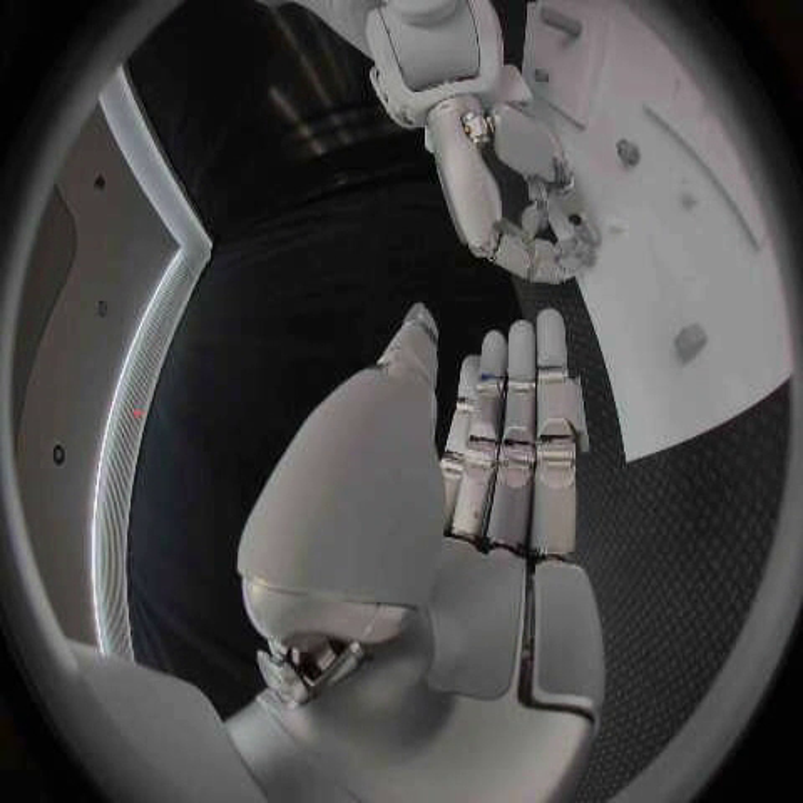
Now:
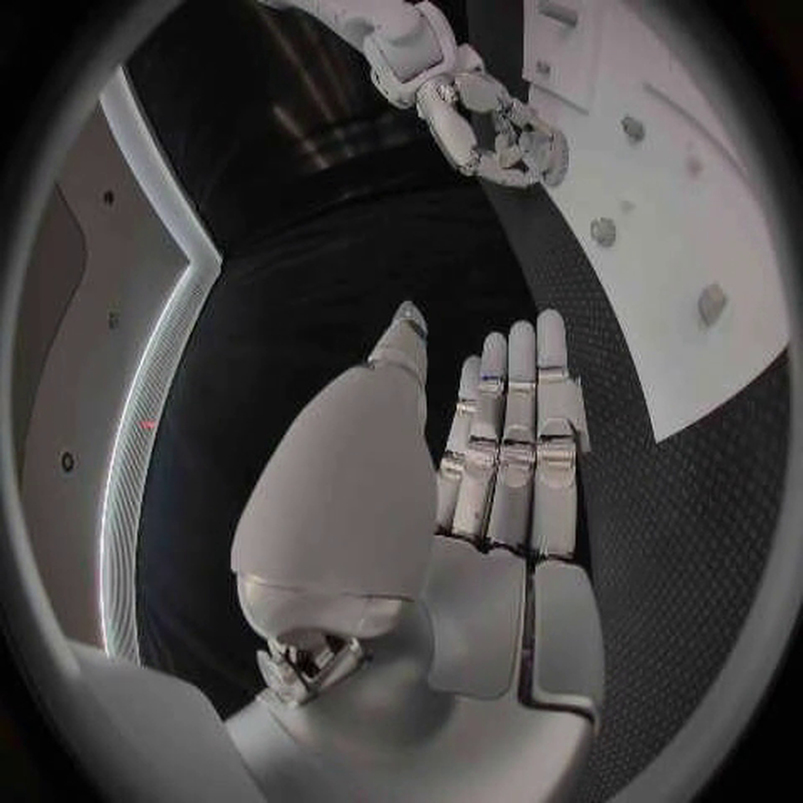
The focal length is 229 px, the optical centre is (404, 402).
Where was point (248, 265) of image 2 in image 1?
[239, 250]
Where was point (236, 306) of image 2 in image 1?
[226, 293]
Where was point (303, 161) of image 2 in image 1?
[299, 146]
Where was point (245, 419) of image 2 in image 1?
[235, 408]
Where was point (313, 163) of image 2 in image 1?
[309, 148]
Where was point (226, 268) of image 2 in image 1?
[216, 253]
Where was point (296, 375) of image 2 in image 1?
[288, 364]
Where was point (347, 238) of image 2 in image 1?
[339, 227]
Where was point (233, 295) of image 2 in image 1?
[223, 281]
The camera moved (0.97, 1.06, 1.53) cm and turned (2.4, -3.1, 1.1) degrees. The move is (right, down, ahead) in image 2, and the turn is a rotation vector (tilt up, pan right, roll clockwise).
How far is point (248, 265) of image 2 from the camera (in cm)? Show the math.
Same point in image 1: (239, 250)
Lens distortion: too large to triangulate
Estimated depth: about 124.8 cm
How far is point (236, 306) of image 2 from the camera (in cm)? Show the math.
Same point in image 1: (226, 293)
Lens distortion: too large to triangulate
Estimated depth: about 109.8 cm
